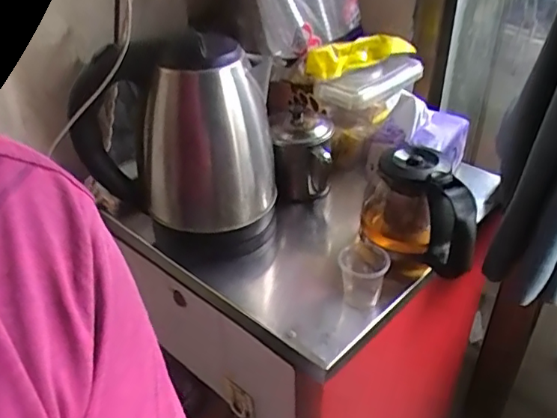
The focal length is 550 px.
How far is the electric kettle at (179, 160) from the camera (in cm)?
62.4
